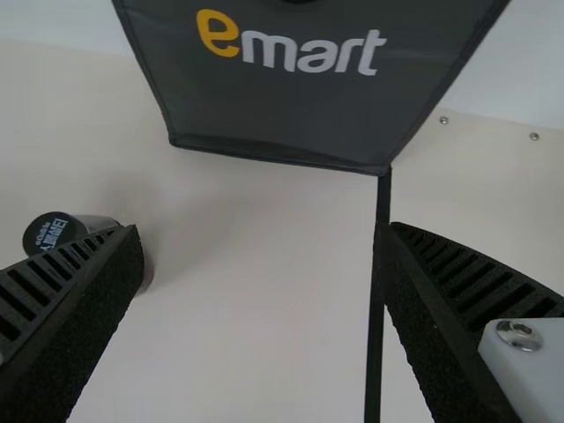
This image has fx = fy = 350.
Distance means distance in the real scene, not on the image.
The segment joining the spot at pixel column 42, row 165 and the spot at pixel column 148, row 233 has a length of 17.1 cm.
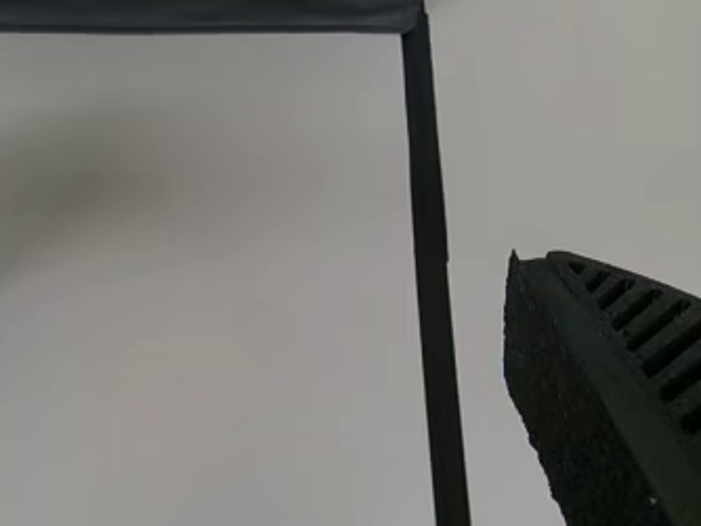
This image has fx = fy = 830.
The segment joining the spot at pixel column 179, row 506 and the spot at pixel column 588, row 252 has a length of 27.0 cm.
